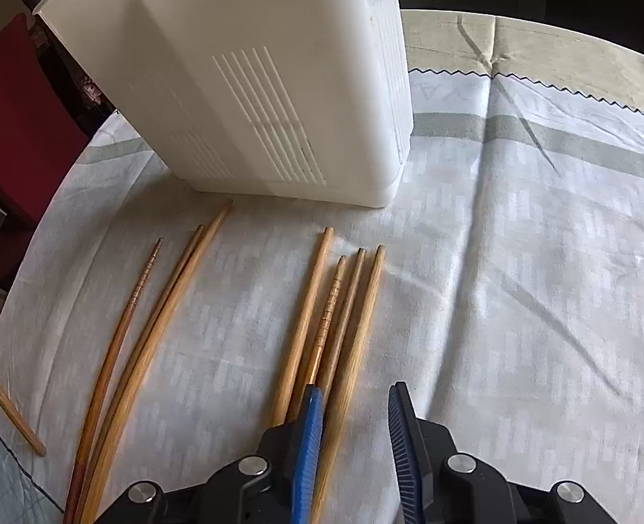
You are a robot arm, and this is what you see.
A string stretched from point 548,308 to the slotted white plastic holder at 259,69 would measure 14 cm.
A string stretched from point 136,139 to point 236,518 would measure 33 cm.
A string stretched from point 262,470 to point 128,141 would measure 32 cm.
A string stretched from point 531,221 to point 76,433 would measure 28 cm.
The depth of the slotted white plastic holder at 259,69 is 11 cm.
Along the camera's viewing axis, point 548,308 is 13 cm out.
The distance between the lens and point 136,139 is 29 cm.
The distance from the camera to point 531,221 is 15 cm.
